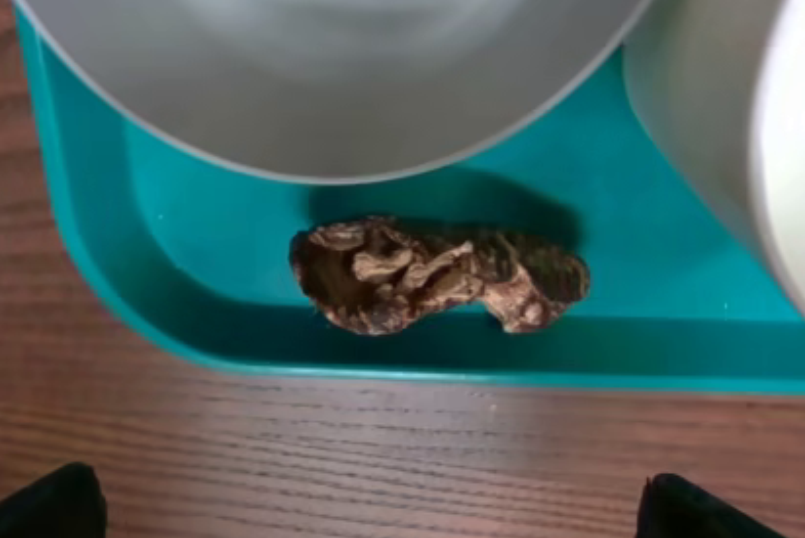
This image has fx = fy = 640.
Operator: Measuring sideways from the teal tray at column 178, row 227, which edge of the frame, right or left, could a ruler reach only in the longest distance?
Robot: right
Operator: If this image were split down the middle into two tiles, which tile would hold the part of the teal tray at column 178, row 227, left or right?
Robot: left
